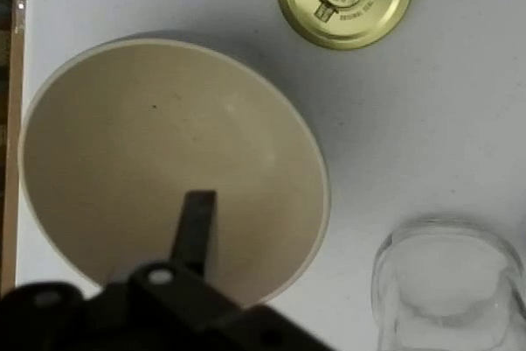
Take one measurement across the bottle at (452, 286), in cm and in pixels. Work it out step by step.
Actual size ≈ 8.5 cm
Edges: (370, 289), (520, 284)
Size in the image = sqrt((520 - 370)^2 + (289 - 284)^2) = 150 px
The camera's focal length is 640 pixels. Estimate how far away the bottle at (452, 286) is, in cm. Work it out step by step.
Distance from the camera = focal length * actual size / size in the image = 640 * 8.5 / 150 = 36.3 cm
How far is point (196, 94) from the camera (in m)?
0.35
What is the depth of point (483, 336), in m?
0.34
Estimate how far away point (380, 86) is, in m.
0.34
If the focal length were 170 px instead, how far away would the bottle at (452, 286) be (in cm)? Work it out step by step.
Distance from the camera = focal length * actual size / size in the image = 170 * 8.5 / 150 = 9.6 cm
